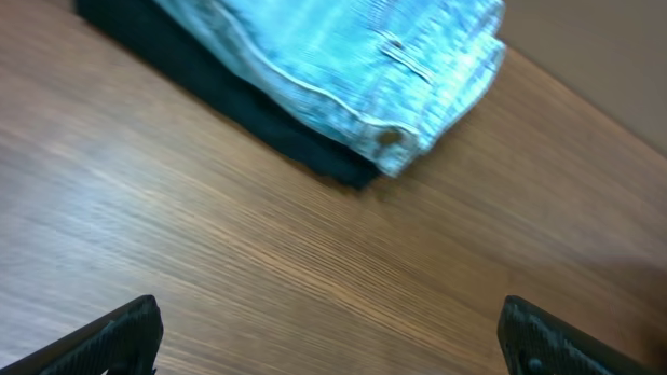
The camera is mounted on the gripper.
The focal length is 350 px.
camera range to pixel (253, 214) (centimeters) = 27.4
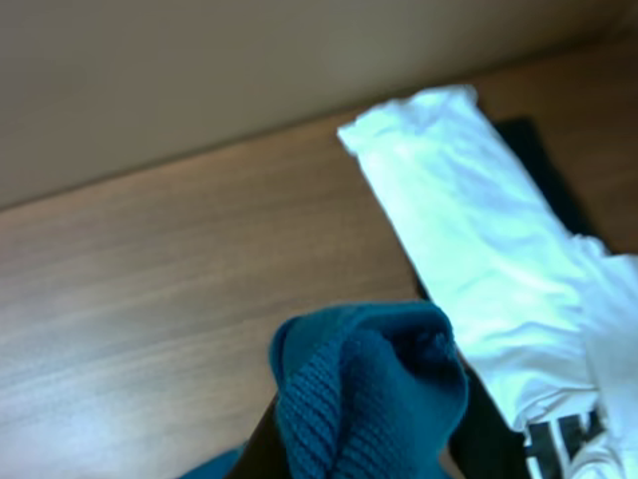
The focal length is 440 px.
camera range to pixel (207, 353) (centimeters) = 49.3
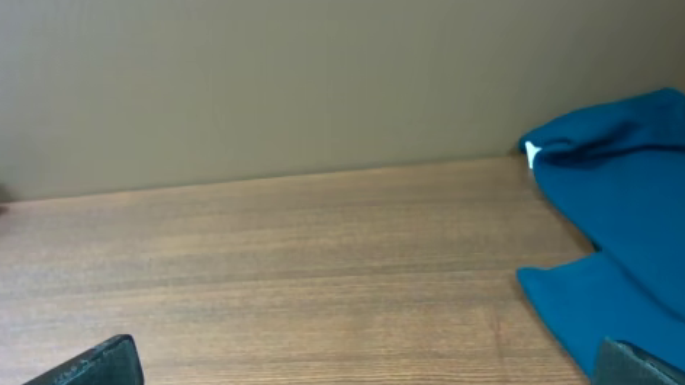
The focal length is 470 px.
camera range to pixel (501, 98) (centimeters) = 57.0
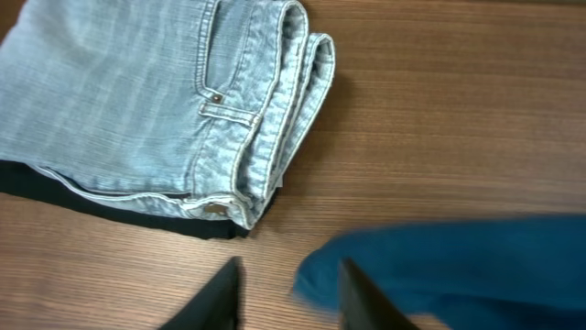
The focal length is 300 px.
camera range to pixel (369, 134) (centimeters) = 30.3
